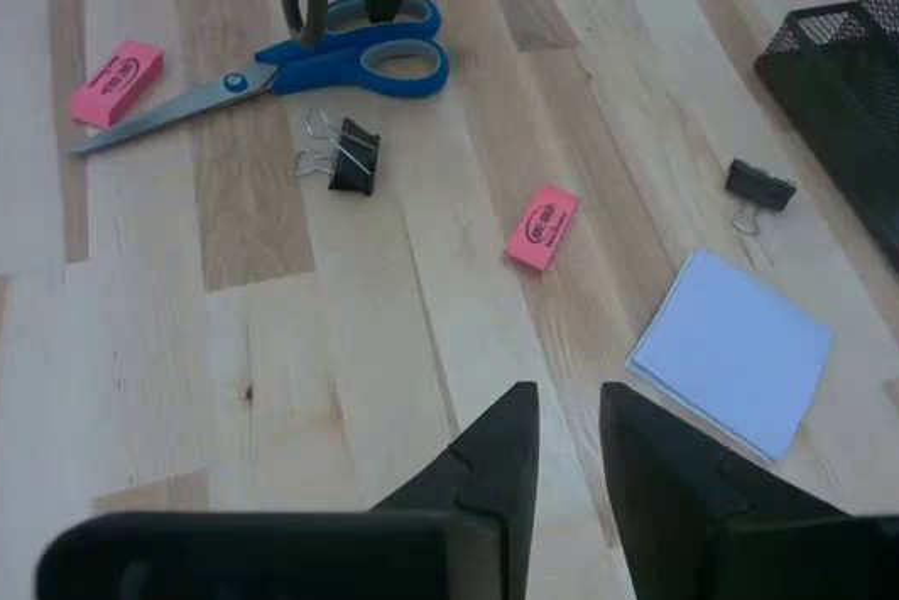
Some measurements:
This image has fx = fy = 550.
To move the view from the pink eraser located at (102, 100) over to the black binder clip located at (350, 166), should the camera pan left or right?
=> right
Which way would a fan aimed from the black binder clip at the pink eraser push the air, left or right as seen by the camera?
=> left
